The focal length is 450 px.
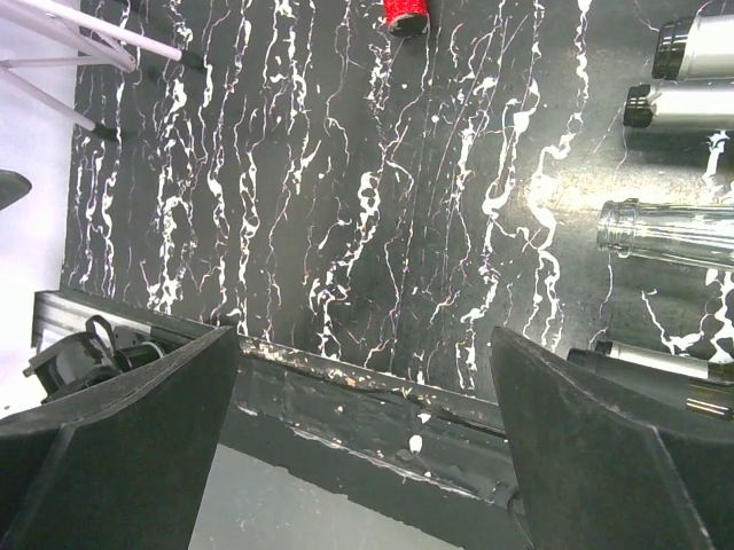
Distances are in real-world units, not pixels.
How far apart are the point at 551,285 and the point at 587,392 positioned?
316mm

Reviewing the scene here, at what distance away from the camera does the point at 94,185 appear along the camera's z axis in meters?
0.676

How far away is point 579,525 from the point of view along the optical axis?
0.089m

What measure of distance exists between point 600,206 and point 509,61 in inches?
5.99

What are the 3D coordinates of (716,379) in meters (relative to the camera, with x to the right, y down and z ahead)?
(0.224, 0.064, 0.285)

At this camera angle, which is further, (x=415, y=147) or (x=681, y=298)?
(x=415, y=147)

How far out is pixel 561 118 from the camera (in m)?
0.378

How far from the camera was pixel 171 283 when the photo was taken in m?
0.604

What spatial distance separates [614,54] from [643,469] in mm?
392

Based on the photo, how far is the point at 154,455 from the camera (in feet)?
0.302

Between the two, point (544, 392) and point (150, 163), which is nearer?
point (544, 392)

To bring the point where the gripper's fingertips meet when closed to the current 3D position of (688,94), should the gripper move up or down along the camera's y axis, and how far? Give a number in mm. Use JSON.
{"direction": "up", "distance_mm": 140}

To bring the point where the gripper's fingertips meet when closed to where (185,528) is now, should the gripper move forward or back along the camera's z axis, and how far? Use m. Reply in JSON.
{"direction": "back", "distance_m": 0.040}

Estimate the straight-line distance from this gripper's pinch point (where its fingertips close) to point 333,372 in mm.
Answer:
354

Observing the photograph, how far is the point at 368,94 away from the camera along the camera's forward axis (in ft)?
1.513

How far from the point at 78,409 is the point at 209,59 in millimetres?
588

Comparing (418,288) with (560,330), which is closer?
(560,330)

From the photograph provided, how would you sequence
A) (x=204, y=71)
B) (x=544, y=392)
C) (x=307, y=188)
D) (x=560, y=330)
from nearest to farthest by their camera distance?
1. (x=544, y=392)
2. (x=560, y=330)
3. (x=307, y=188)
4. (x=204, y=71)

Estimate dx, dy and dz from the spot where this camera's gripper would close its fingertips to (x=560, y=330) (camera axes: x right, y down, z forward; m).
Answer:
(0.166, 0.024, 0.234)

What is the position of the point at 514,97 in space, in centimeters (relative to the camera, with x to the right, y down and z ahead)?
(13.0, -16.1, 39.5)

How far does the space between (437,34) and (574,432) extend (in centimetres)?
42.7

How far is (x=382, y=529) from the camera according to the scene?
1.528ft

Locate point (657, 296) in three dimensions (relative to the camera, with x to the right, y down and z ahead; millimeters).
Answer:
(228, 13, 349)

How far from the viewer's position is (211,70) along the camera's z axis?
1.839 feet

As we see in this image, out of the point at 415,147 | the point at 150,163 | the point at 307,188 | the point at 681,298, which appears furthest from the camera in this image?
the point at 150,163

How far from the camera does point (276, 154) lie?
1.696ft

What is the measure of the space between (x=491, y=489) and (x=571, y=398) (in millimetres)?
372
